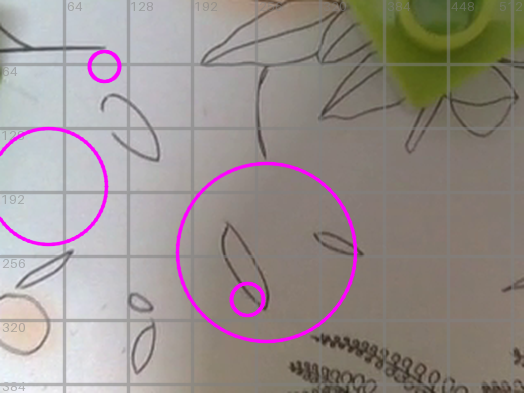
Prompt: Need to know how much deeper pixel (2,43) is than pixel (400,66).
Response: 28 mm

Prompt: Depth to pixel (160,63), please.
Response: 91 mm

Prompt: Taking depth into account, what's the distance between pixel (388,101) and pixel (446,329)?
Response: 33 mm

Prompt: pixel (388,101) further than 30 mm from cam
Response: Yes

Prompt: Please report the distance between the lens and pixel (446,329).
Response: 88 mm

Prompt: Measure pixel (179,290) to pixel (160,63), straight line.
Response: 32 mm

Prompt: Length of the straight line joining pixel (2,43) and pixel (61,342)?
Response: 43 mm

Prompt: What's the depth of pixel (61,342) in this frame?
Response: 99 mm

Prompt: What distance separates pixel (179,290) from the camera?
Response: 95 mm

